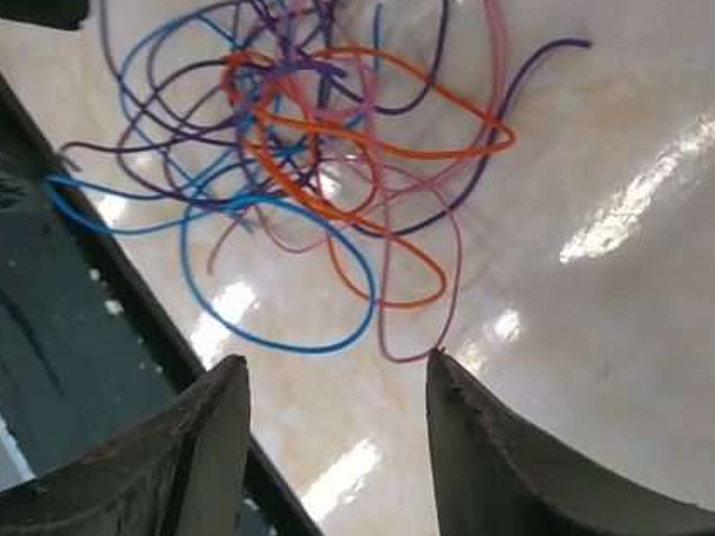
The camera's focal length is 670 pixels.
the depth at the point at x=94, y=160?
I'd say 0.297 m.
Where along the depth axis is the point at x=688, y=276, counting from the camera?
Roughly 0.175 m.
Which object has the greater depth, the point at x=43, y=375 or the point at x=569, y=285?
Looks like the point at x=43, y=375.
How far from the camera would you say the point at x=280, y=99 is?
Looks like 0.238 m.
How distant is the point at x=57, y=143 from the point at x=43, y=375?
approx 0.113 m
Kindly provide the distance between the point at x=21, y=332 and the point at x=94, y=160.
It's about 0.101 m.
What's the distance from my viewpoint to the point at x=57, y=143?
Depth: 0.310 m.
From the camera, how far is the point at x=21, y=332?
Its depth is about 0.331 m.
